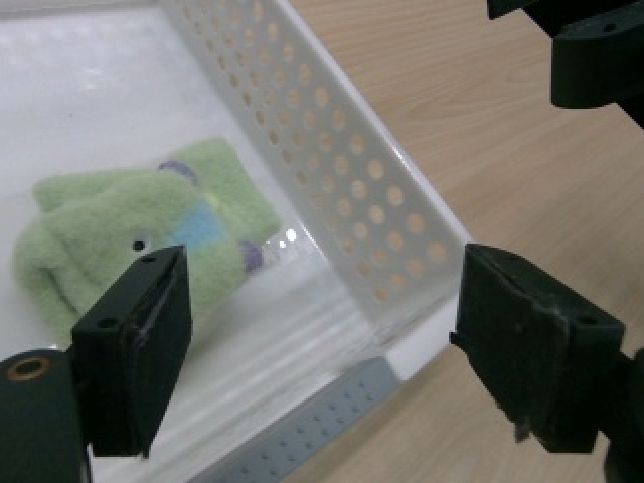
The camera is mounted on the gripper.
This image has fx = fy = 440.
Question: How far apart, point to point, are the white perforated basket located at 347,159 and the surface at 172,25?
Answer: 17.4 centimeters or so.

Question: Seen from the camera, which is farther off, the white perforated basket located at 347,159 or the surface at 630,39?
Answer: The white perforated basket located at 347,159 is further away.

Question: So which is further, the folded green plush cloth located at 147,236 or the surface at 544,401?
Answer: It's the folded green plush cloth located at 147,236.

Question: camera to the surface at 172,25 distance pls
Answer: Its depth is about 28.8 centimeters.

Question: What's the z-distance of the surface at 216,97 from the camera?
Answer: The camera is 27.5 centimeters from the surface at 216,97.

